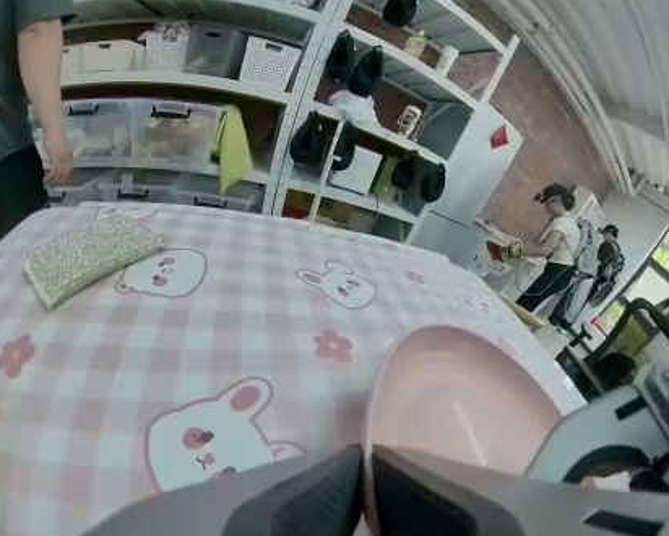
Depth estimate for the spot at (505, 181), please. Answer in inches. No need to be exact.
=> 91 inches.
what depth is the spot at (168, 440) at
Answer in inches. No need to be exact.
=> 4 inches.
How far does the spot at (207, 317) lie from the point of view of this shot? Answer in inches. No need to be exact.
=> Close to 7 inches.
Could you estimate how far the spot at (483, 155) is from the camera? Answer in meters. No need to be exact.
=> 1.50 meters.
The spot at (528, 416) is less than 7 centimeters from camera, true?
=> No
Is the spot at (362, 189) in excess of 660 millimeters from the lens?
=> Yes
